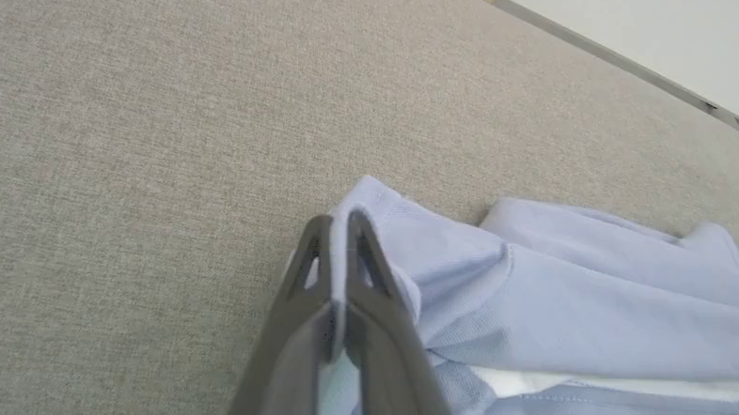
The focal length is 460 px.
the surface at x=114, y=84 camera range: 194 millimeters
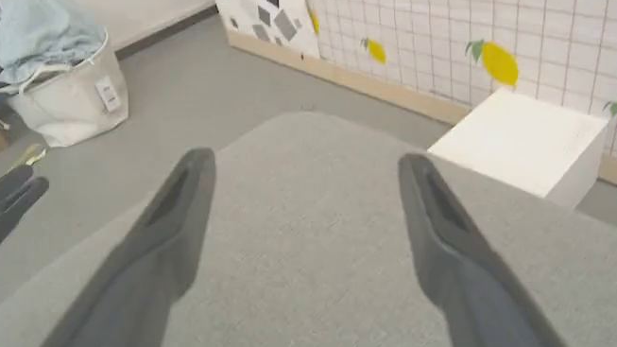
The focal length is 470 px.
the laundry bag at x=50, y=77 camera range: 1295 millimeters
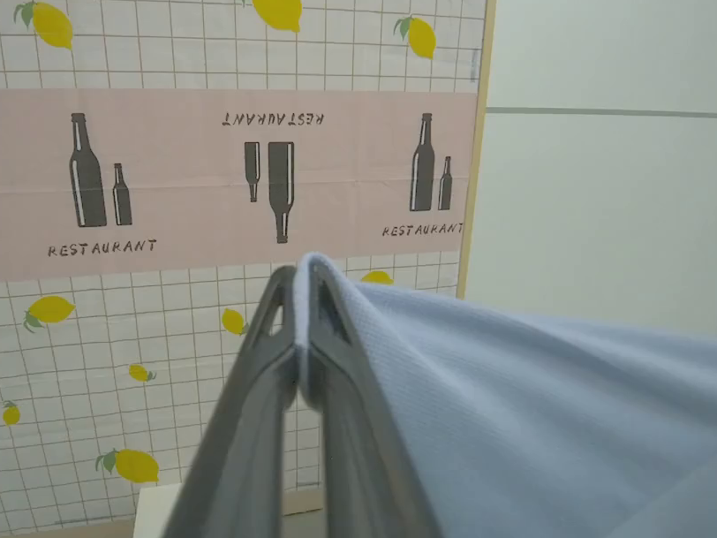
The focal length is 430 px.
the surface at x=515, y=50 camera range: 980 millimeters
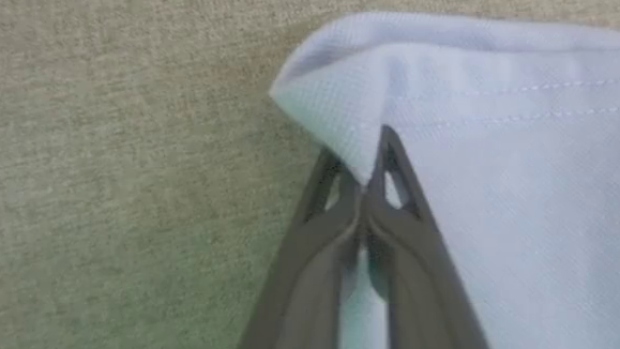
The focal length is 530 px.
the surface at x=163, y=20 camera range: 111 millimeters
